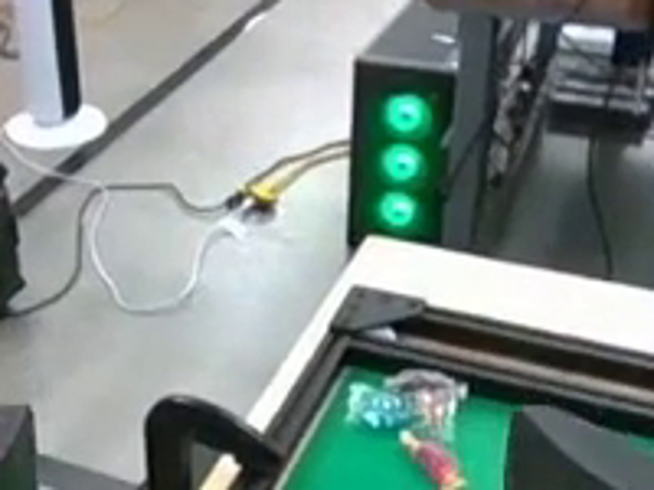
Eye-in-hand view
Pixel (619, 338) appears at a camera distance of 0.82 m.
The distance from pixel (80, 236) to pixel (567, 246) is 1.16 m.
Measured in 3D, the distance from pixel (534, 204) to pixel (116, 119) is 1.30 m.
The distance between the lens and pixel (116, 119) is 3.21 m.
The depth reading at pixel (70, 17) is 3.00 m.
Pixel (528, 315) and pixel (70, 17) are 2.44 m apart.
